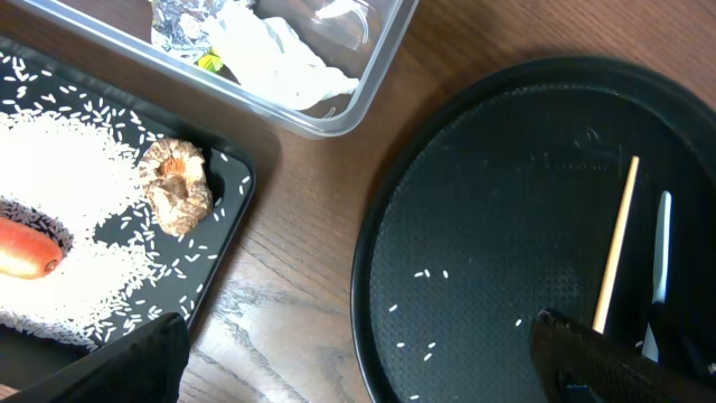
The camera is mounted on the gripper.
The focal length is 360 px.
With the gripper as reference, the round black tray @ (496,206) sits to the right.
The lateral shift required before the jaws line up with the carrot is 20.9 cm left.
Counting only the direction the gripper points, the carrot is ahead of the jaw tips by 11.8 cm.
Projected onto the approach axis, the distance from the fingertips to the round black tray @ (496,206) comes to 18.5 cm.
The lateral shift required before the jaws line up with the white tissue is 5.4 cm left.
